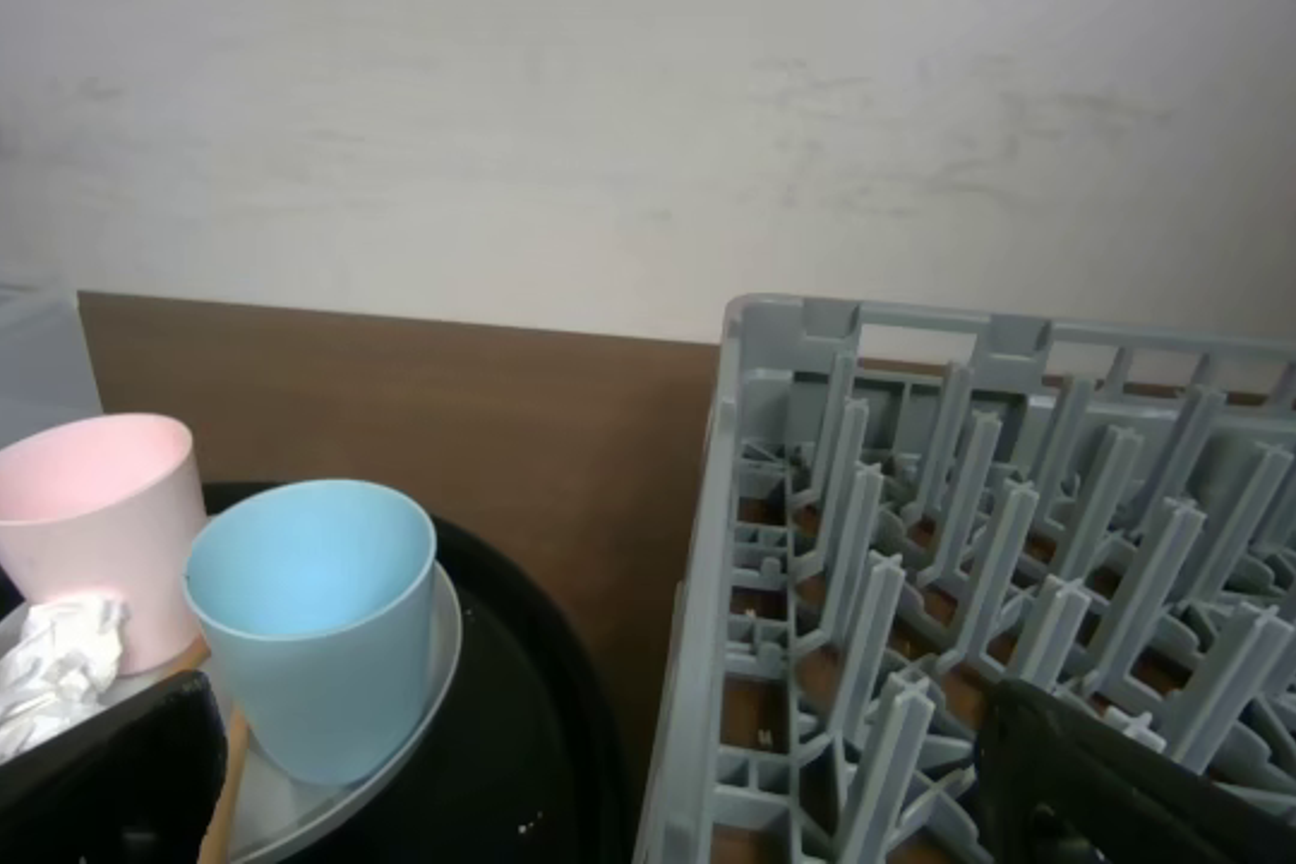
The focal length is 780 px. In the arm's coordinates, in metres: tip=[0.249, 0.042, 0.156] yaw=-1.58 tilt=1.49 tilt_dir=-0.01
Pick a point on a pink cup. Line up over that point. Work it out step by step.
Pink cup: at (63, 478)
Spot straight below the gripper: below the image
Error right in the image ~ -0.211 m
Error up in the image ~ 0.192 m
Image right, in the arm's axes = (cos(yaw), sin(yaw)) = (cos(-1.58), sin(-1.58)) = (-0.009, -1.000)
Image up, in the arm's axes = (-sin(yaw), cos(yaw)) = (1.000, -0.009)
Move = error right * image right + error up * image up = -0.211 * (-0.009, -1.000) + 0.192 * (1.000, -0.009) = (0.194, 0.209) m
New position = tip + move = (0.249, 0.042) + (0.194, 0.209) = (0.443, 0.251) m
Distance to move = sqrt(0.194**2 + 0.209**2) = 0.285 m
Lined up before moving (within 0.02 m)? 0.285 >= 0.02, so no
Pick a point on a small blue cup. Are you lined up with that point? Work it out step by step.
Small blue cup: at (310, 584)
Spot straight below the gripper: below the image
Error right in the image ~ -0.100 m
Error up in the image ~ 0.150 m
Image right, in the arm's axes = (cos(yaw), sin(yaw)) = (cos(-1.58), sin(-1.58)) = (-0.009, -1.000)
Image up, in the arm's axes = (-sin(yaw), cos(yaw)) = (1.000, -0.009)
Move = error right * image right + error up * image up = -0.100 * (-0.009, -1.000) + 0.150 * (1.000, -0.009) = (0.151, 0.099) m
New position = tip + move = (0.249, 0.042) + (0.151, 0.099) = (0.400, 0.141) m
Distance to move = sqrt(0.151**2 + 0.099**2) = 0.181 m
Lined up (within 0.02 m)? 0.181 >= 0.02, so no
